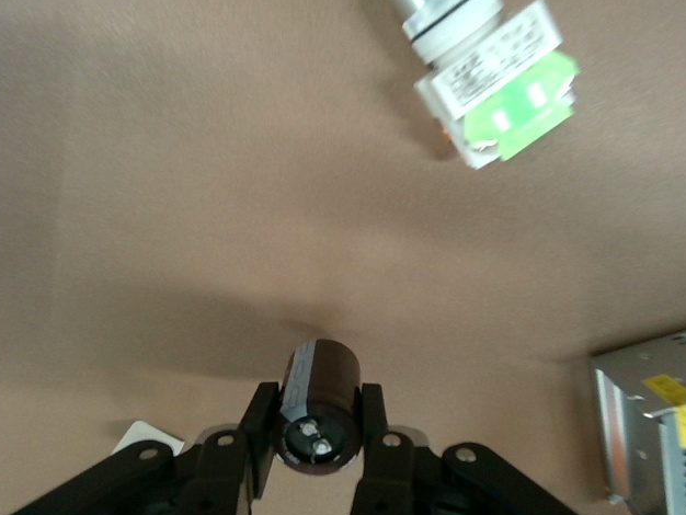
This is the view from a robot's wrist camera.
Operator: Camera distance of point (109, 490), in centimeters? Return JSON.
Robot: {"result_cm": 9.5}
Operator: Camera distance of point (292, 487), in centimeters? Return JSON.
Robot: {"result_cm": 21.5}
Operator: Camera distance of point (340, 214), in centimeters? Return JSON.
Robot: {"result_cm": 16.7}
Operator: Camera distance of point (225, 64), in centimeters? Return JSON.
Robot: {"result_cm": 14.8}
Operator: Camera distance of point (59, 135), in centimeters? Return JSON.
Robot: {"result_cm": 15.4}
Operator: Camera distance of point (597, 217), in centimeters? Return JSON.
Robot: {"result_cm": 17.0}
